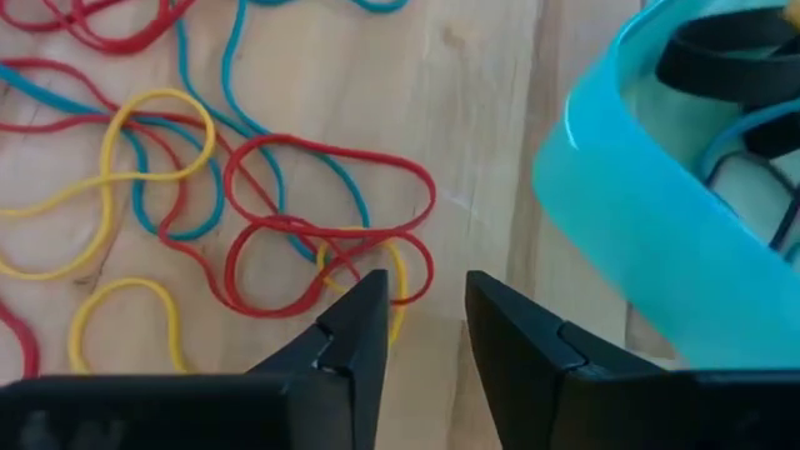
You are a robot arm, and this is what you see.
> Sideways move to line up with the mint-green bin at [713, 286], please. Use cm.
6.8 to the right
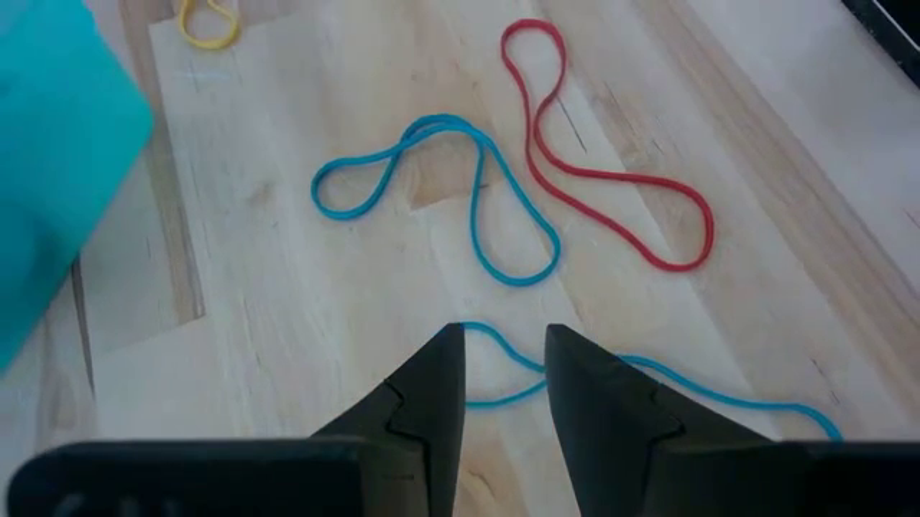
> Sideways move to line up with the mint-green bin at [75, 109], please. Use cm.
14.9 to the left
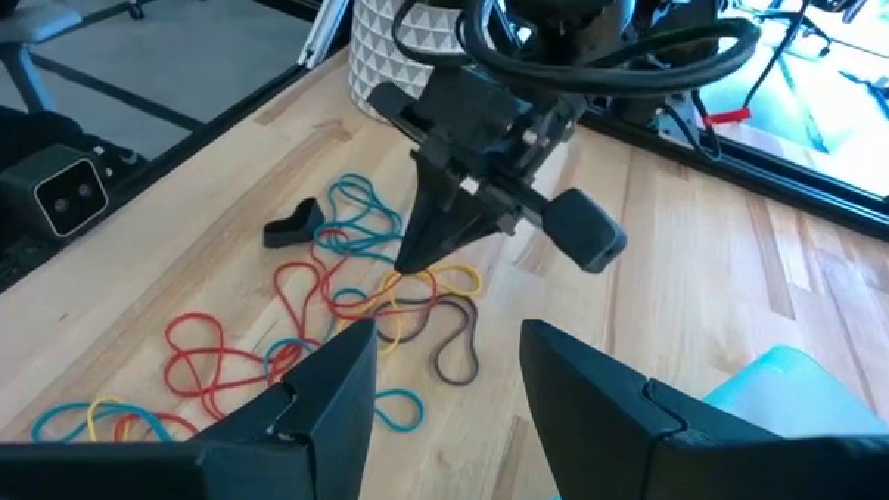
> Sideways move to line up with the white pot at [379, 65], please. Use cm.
4.5 to the left
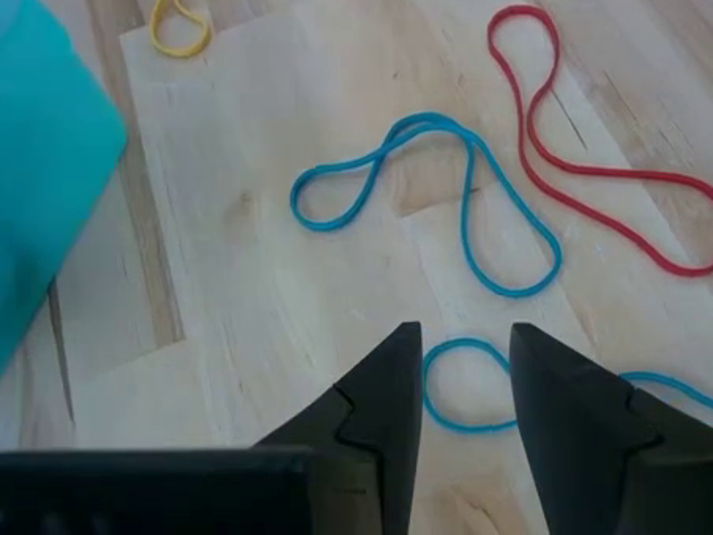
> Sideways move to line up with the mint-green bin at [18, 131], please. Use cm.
14.0 to the left
